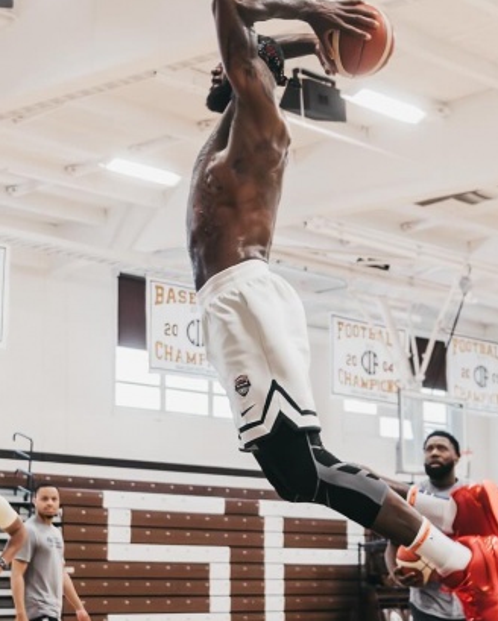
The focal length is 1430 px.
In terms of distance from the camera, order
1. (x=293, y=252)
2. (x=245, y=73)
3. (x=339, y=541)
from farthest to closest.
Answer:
(x=339, y=541) > (x=293, y=252) > (x=245, y=73)

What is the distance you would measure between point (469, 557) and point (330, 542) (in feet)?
60.3

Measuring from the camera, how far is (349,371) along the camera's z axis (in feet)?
67.1

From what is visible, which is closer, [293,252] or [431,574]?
[431,574]

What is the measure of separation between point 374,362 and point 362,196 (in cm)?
500

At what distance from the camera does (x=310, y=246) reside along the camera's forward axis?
19871mm

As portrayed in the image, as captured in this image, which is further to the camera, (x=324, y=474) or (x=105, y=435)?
(x=105, y=435)

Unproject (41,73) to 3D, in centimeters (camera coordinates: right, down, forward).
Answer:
(-184, -210, 1269)

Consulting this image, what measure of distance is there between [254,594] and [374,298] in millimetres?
5134

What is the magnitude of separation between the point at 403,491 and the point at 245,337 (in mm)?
1775

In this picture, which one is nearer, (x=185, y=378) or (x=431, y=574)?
(x=431, y=574)

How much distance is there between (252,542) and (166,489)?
1.89m

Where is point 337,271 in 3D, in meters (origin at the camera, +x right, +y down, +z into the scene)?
(1.29, -0.57, 20.74)

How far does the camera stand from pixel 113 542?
20413 millimetres

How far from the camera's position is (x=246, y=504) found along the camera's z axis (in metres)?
22.6

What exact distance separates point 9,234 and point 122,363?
362 cm

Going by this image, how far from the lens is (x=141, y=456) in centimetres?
2171

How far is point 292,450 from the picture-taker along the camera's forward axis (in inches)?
196

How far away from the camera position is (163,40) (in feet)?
38.6

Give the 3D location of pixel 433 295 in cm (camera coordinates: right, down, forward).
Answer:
(293, -24, 2272)

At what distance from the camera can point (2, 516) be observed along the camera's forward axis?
885cm

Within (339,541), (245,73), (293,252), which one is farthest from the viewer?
(339,541)

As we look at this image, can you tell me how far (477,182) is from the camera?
15570 mm
